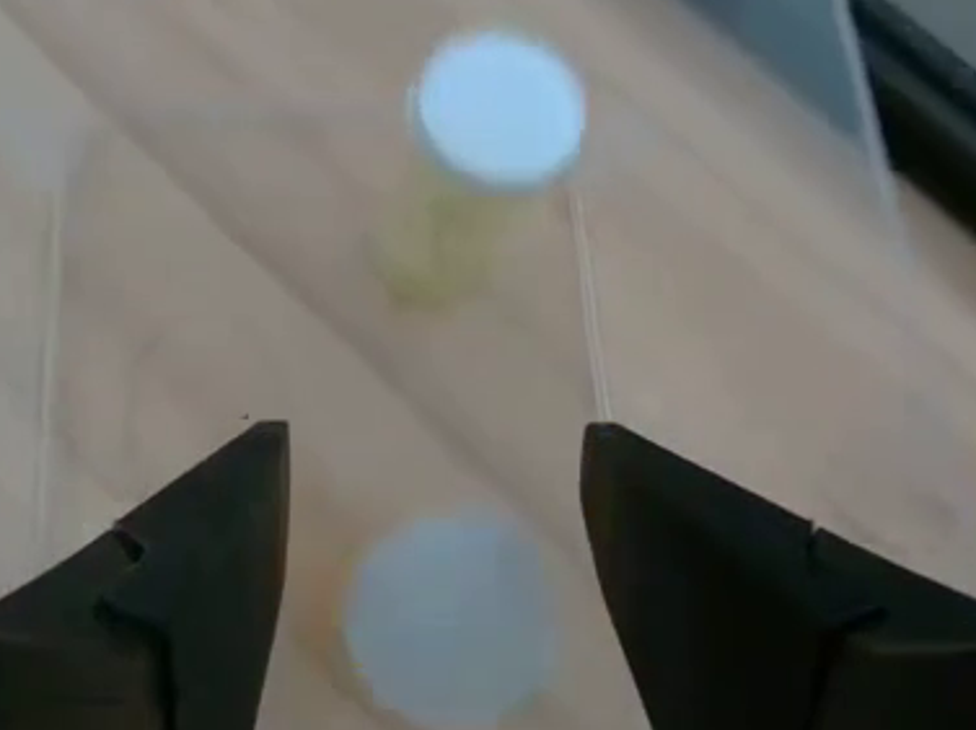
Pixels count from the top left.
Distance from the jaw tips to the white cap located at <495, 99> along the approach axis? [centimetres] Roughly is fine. about 3 cm
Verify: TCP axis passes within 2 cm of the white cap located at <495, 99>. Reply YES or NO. NO
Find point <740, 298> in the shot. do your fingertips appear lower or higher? lower
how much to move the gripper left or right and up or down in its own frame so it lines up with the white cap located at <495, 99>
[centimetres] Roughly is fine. right 1 cm / up 4 cm
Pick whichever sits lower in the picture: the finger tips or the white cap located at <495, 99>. the finger tips
